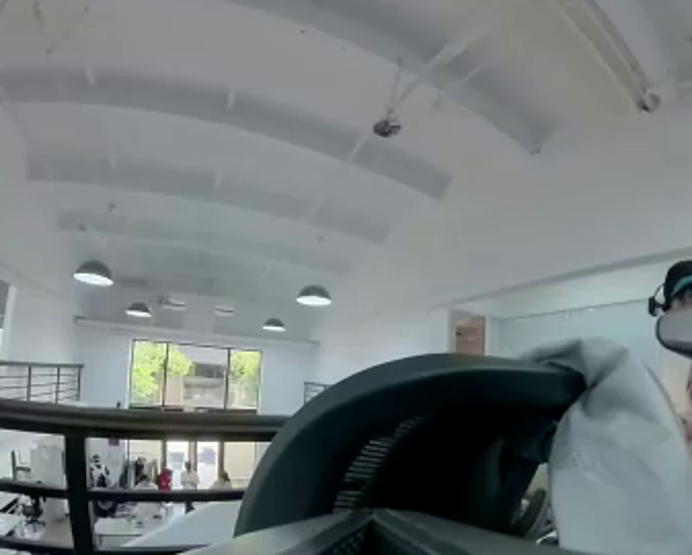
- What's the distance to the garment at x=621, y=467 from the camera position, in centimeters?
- Maybe 9.7 centimeters.
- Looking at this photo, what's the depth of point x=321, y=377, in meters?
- About 6.552 meters from the camera.
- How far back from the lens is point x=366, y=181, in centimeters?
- Maybe 422.5 centimeters.
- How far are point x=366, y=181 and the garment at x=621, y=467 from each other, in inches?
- 171.4 inches or so.
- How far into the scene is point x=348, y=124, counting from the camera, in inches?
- I'd estimate 134.4 inches.
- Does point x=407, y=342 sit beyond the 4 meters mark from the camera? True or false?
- true
